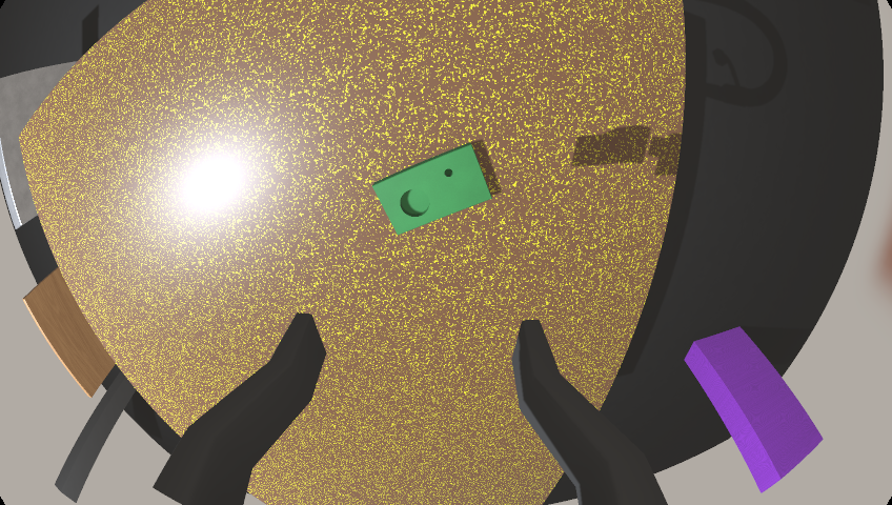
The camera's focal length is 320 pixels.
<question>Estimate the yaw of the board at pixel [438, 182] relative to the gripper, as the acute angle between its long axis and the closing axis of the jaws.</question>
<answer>~23°</answer>
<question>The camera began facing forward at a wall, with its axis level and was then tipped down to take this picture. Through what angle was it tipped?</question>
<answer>~61°</answer>
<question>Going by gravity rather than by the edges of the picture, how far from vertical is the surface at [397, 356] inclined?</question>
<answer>~90°</answer>
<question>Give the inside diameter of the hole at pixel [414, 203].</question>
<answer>~0.9 inches</answer>
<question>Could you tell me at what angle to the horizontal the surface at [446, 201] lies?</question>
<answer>~0°</answer>
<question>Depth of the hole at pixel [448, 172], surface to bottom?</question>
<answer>~0.3 inches</answer>
